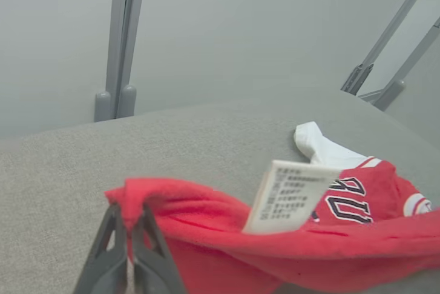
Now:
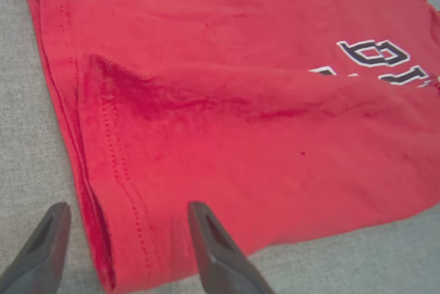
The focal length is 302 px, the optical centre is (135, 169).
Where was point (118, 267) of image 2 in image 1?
out of view
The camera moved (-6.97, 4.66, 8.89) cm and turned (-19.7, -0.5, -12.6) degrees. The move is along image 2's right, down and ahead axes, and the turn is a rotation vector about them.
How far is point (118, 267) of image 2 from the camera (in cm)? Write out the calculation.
Same point in image 1: out of view, so can't triangulate
Estimated depth ≈ 12.0 cm
